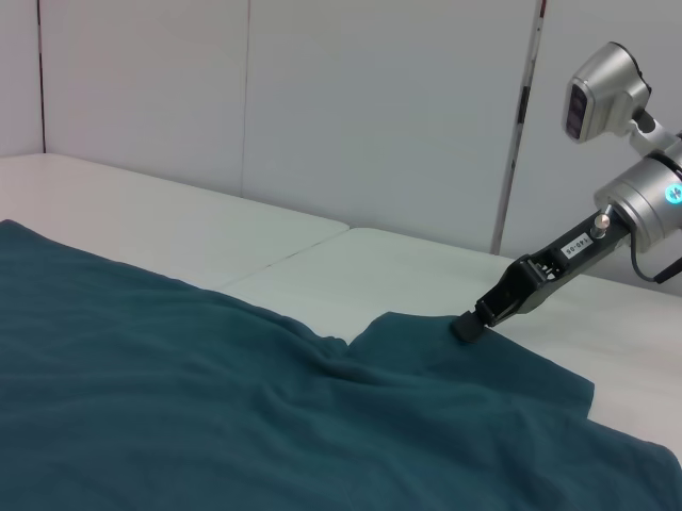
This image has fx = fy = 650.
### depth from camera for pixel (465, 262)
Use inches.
about 30.3 inches

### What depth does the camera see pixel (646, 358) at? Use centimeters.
about 55.7 centimeters

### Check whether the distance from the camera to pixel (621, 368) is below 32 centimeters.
no

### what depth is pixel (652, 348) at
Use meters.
about 0.579 meters

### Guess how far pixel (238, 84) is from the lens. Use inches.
about 36.0 inches

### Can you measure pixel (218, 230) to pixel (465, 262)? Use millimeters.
about 300 millimeters

